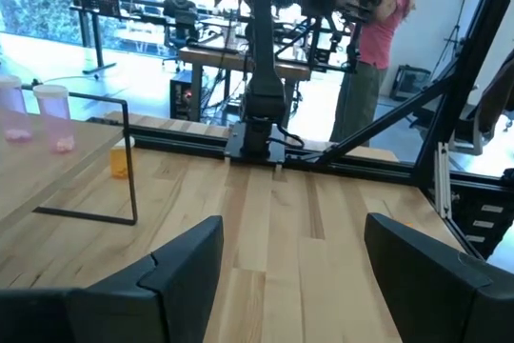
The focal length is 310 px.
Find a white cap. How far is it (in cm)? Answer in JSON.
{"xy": [46, 90], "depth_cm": 27.0}
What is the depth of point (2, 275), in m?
0.34
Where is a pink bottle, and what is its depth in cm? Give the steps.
Pixel: (3, 85)
Opposite edges: (0, 74), (22, 141)
Apparent size = √((22 − 0)² + (141 − 74)²) = 71 px
True size ≈ 6.4 cm
Depth = focal length × true size ÷ apparent size = 310 × 6.4 ÷ 71 = 27.9 cm
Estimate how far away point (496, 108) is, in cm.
190.9
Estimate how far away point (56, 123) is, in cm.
28.7
